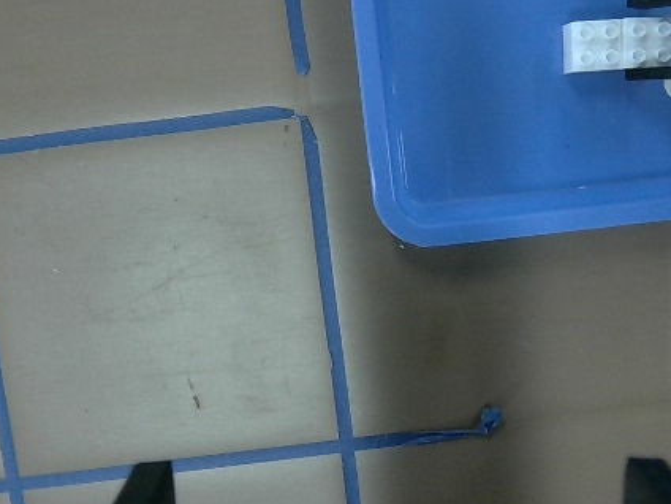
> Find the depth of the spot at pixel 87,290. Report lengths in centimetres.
52.0
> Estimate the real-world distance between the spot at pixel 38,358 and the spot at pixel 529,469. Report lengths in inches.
14.2
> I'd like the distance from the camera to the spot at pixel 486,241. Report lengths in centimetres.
50.9
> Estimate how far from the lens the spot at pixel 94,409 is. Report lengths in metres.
0.535
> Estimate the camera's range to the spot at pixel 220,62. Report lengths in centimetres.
49.1
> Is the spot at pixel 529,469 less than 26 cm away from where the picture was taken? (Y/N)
N.
